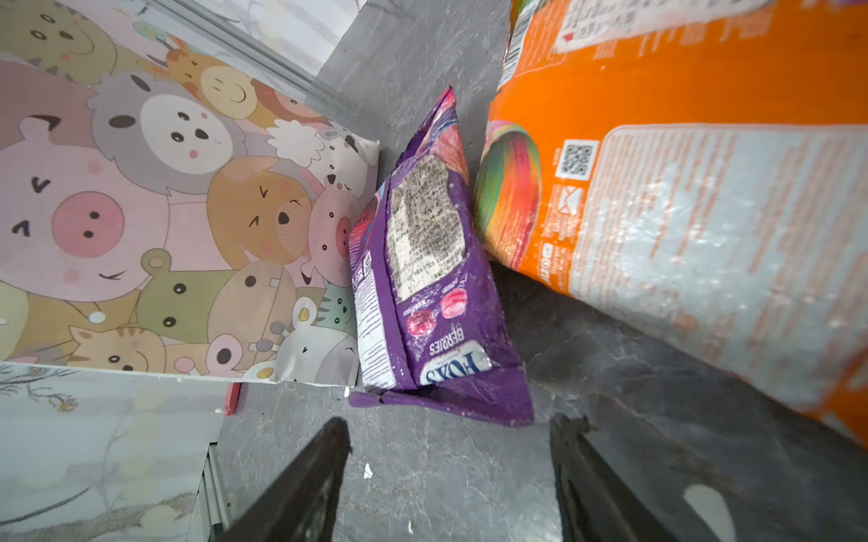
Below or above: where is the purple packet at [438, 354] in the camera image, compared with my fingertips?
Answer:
Above
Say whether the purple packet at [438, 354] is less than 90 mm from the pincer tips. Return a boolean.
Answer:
True
